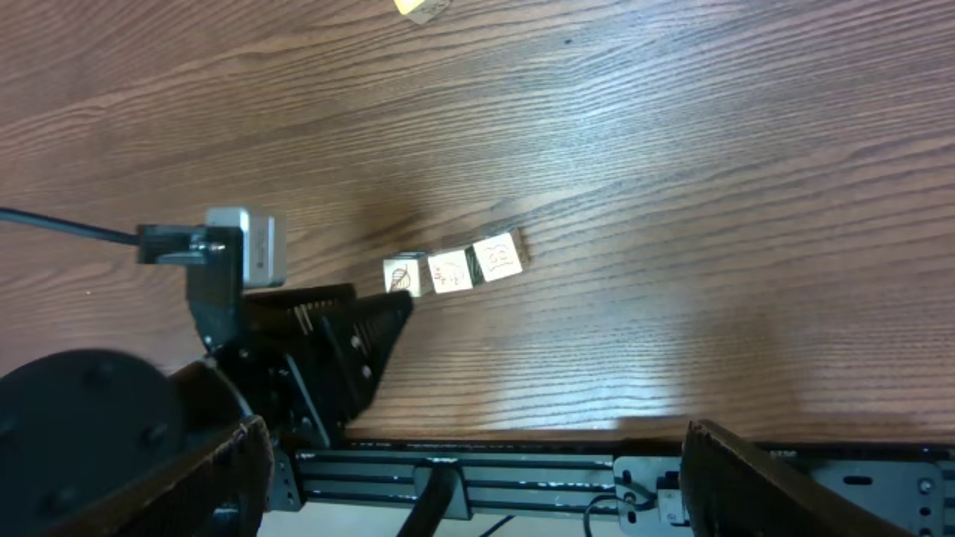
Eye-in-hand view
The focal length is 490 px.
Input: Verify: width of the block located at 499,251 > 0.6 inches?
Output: Yes.
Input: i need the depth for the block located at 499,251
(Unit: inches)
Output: 13.9
